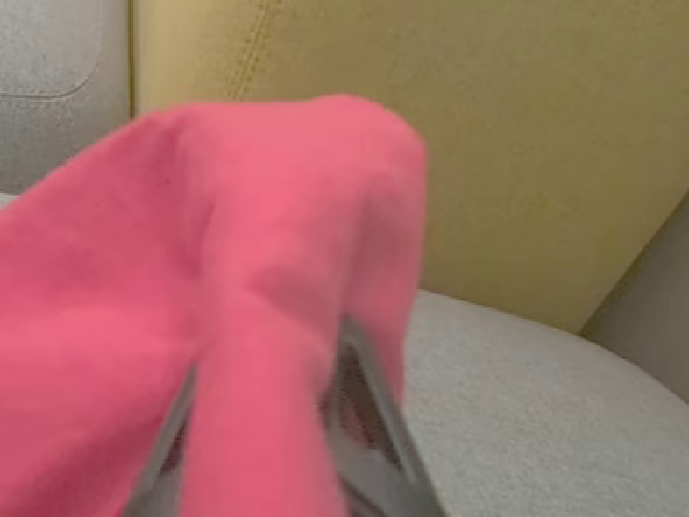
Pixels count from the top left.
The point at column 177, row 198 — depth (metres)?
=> Approximately 0.125 m
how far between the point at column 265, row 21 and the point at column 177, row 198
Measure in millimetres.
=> Approximately 321 mm
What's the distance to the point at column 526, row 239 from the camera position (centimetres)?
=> Approximately 51.4 cm
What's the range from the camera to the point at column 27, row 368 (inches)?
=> Approximately 4.6 in
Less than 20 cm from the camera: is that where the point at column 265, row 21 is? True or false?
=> False
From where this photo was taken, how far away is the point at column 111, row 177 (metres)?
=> Approximately 0.128 m
